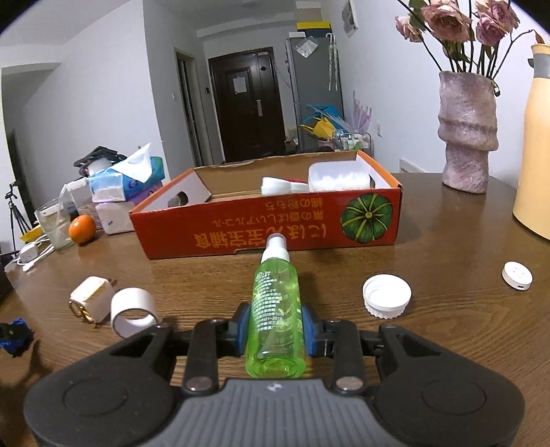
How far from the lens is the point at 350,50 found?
173.6cm

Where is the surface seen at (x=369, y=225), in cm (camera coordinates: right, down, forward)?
(10.3, -2.5, 26.8)

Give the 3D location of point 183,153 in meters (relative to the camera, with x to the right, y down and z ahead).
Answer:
(-1.176, -1.203, 2.958)

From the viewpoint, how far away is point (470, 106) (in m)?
0.31

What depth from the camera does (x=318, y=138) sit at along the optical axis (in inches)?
99.13

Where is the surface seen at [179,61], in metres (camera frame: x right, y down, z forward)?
(-1.385, -2.703, 2.778)

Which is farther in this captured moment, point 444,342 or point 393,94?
point 393,94

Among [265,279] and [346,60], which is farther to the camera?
[346,60]

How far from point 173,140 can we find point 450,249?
308.1 cm

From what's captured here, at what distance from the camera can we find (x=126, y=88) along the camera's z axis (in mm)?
2018

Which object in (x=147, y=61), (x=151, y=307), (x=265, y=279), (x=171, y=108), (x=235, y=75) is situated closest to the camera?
(x=265, y=279)

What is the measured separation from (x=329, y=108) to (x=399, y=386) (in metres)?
2.65

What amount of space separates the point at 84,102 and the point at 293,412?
137.31 inches

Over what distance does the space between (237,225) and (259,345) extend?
19.0cm

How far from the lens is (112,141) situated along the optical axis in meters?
2.31

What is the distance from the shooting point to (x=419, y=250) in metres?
0.26

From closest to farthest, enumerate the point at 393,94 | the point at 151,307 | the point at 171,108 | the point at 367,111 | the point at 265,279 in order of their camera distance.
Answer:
the point at 265,279 → the point at 151,307 → the point at 393,94 → the point at 367,111 → the point at 171,108

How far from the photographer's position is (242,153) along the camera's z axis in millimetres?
4563

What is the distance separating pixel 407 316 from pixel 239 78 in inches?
190.73

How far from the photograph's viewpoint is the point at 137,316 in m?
0.23

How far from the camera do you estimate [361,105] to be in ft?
6.11

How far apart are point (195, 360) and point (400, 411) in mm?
56

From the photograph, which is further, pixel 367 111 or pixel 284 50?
pixel 284 50
